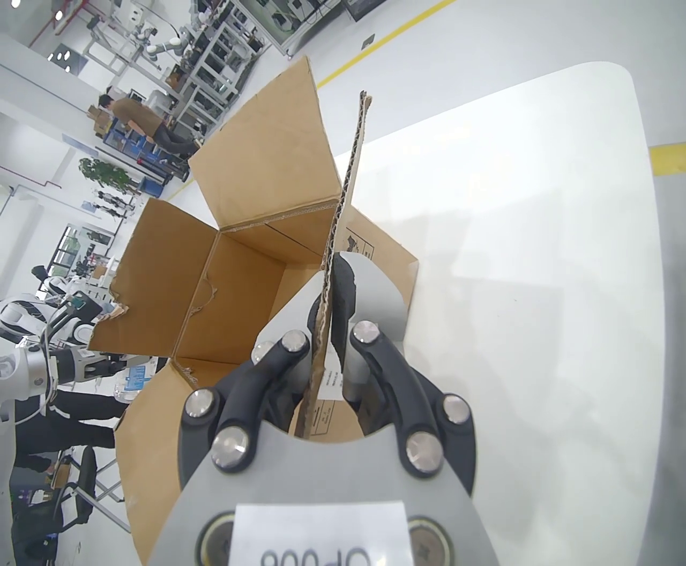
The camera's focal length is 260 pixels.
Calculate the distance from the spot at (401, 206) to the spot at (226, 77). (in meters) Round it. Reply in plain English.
approx 5.31 m
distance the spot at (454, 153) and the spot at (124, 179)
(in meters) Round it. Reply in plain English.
Best guess: 6.78 m.
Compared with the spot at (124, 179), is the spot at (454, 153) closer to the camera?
yes
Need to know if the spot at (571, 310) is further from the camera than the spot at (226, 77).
no
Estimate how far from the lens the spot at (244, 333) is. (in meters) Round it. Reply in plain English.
Its depth is about 0.47 m.
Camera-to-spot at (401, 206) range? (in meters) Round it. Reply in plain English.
Approximately 0.40 m.
